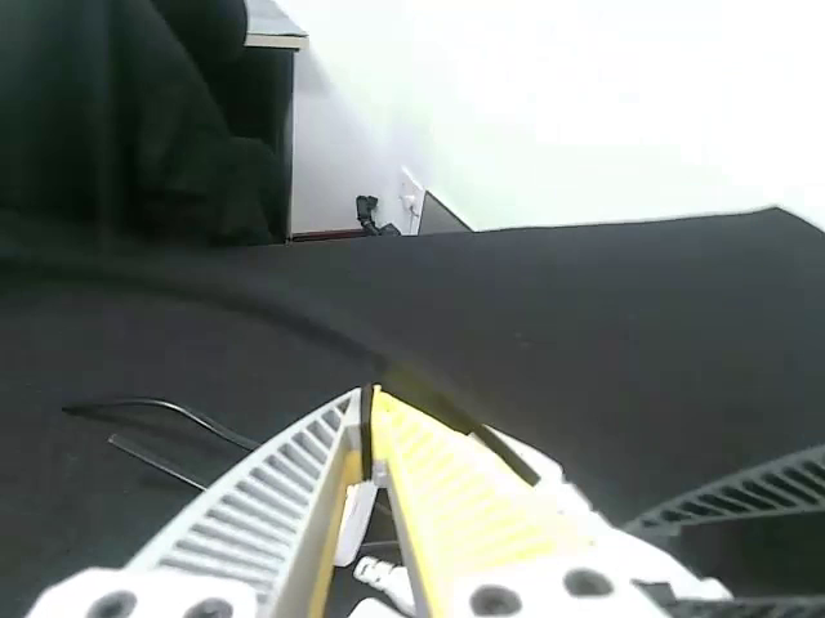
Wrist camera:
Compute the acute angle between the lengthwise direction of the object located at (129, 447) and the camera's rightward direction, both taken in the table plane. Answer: 24°
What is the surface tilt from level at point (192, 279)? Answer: 1°
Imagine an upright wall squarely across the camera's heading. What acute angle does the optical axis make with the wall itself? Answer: 57°
